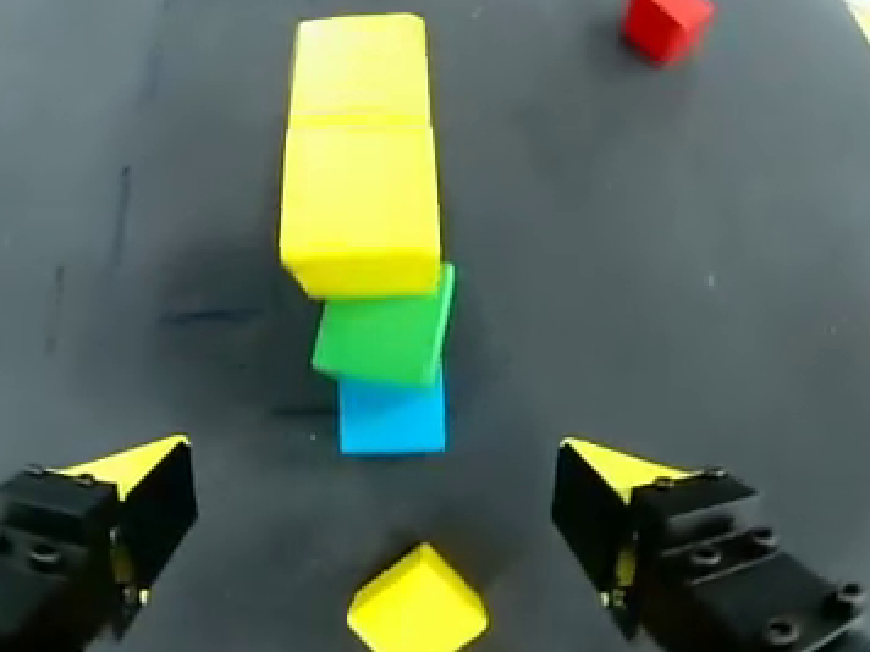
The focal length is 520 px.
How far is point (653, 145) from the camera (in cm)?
19.6
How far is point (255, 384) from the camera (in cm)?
17.9
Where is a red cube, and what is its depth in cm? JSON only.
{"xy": [670, 13], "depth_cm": 18.2}
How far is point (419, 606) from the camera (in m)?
0.123
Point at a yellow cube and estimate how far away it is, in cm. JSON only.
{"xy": [414, 614], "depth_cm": 12.2}
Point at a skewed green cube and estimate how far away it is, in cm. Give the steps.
Location: (387, 343)
Opposite edges: (325, 310), (445, 327)
Size in pixels = √((445 - 325)² + (327 - 310)²) = 121 px
Real size ≈ 2.9 cm
Depth = focal length × real size / size in pixels = 520 × 2.9 / 121 = 12.5 cm
